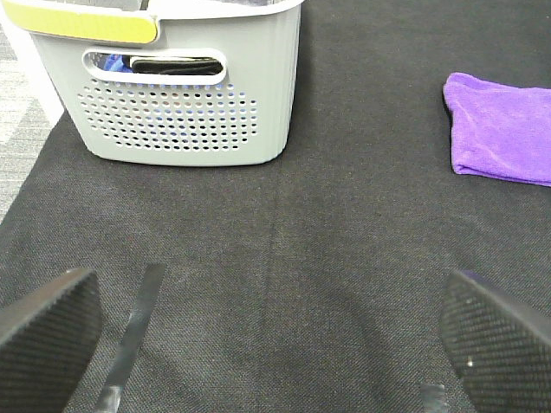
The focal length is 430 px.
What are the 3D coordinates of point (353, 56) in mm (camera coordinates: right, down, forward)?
(105, -203, 572)

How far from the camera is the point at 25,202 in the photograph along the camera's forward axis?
44.9 cm

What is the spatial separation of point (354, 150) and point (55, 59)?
302 mm

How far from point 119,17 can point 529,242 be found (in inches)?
15.54

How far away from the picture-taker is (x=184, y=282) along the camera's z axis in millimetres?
385

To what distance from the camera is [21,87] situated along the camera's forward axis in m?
1.452

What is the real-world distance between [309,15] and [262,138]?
0.306 meters

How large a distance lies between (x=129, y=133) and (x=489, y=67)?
44.7 cm

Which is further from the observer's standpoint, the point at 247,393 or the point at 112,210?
the point at 112,210

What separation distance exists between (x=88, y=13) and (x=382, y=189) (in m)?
0.304

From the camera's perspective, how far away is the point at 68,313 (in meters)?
0.098

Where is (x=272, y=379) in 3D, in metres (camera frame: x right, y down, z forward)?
(-0.002, 0.131, 0.333)

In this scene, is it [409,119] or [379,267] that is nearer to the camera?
[379,267]

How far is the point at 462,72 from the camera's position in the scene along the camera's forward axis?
53.8 centimetres

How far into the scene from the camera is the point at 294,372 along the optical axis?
1.099 ft

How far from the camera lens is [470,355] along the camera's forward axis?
0.327 feet

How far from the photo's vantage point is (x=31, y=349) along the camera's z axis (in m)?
0.086

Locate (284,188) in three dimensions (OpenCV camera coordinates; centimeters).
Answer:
(0.9, -1.9, 44.4)

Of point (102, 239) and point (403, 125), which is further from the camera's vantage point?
point (403, 125)

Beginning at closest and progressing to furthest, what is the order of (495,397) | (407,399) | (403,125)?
(495,397) → (407,399) → (403,125)

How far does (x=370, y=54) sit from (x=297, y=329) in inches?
15.47

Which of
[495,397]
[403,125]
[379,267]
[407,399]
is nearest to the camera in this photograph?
[495,397]

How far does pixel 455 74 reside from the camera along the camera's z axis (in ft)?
1.692
